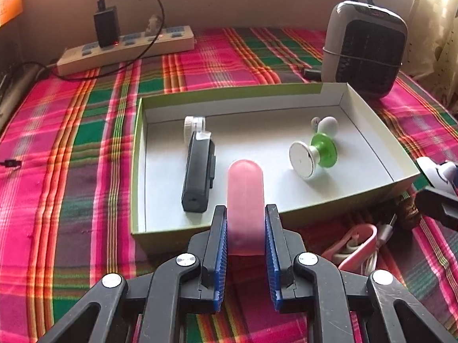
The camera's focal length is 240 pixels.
Input: In the wrist camera image, does the box at (376,123) need to be moved right or left to be at the pink case at (245,198)?
Output: left
Input: If the robot picked up the pink case at (245,198) and set it down at the box at (376,123), would the object move farther from the camera or closer to the camera?
Output: farther
Input: Considering the gripper fingers open to 30 millimeters, is the pink case at (245,198) too wide to fit between them? Reply YES or NO.
Output: NO
Input: Up or down in the image: which way must the box at (376,123) move to reach the pink case at (245,198)?
Output: down
